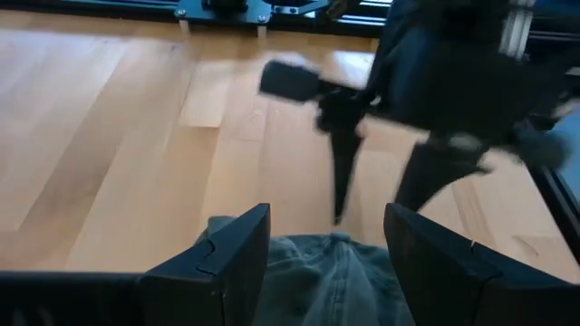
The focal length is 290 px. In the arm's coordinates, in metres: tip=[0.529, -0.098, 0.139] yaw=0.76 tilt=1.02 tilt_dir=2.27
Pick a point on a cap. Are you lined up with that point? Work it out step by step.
Cap: at (327, 271)
Spot straight below the gripper: (290, 298)
Gap right in the image ≈ 0.026 m
Gap up in the image ≈ 0.018 m
Image right, in the arm's axes = (cos(yaw), sin(yaw)) = (cos(0.76), sin(0.76)) = (0.725, 0.689)
Image up, in the arm's axes = (-sin(yaw), cos(yaw)) = (-0.689, 0.725)
Move = gap right · image right + gap up · image up = 0.026 · (0.725, 0.689) + 0.018 · (-0.689, 0.725) = (0.006, 0.031) m
Goal = tip + move = (0.529, -0.098) + (0.006, 0.031) = (0.535, -0.067) m
Length of the move = √(0.006² + 0.031²) = 0.032 m
Lined up (within 0.02 m)? 0.032 ≥ 0.02, so no
